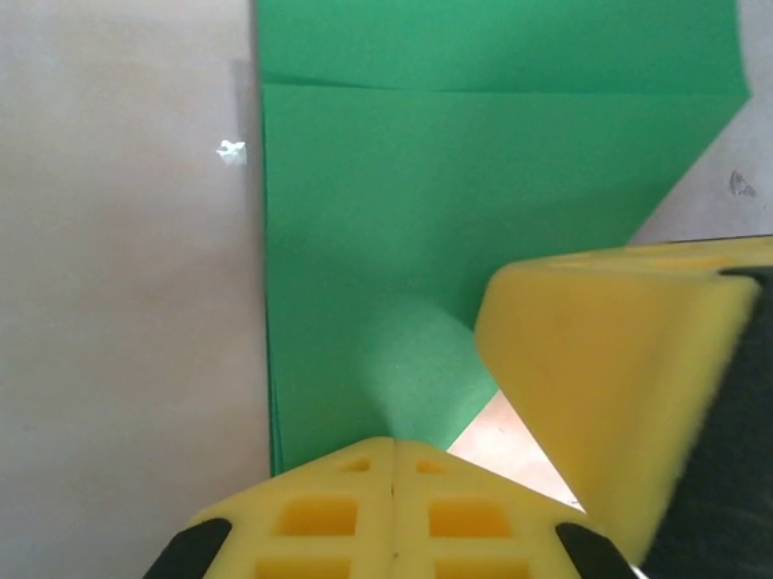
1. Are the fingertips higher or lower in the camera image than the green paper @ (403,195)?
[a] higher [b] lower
[b]
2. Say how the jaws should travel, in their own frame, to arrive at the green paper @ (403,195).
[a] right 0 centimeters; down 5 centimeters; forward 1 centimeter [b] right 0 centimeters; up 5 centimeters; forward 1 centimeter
[b]
